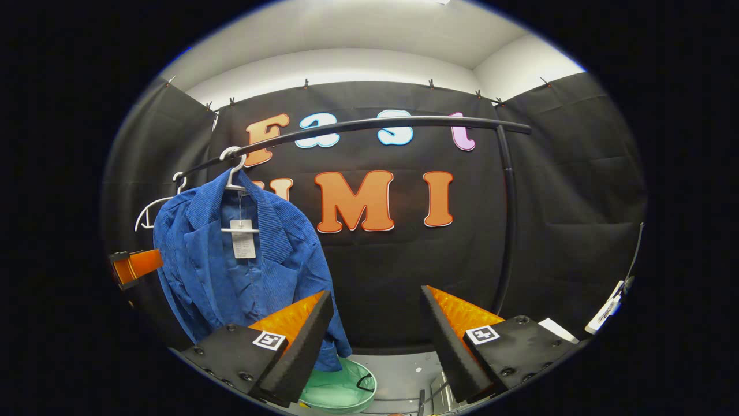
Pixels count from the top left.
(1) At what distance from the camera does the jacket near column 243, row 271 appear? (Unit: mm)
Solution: It's roughly 339 mm from the lens.
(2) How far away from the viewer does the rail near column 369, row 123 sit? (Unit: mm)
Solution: 258 mm, roughly.
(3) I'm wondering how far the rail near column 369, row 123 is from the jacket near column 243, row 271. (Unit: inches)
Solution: Roughly 17.4 in in a straight line.
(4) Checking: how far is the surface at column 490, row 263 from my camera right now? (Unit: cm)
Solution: That's 90.1 cm.
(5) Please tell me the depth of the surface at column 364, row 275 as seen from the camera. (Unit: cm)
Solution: Looks like 89.5 cm.
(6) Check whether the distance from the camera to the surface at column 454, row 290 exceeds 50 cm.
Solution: yes
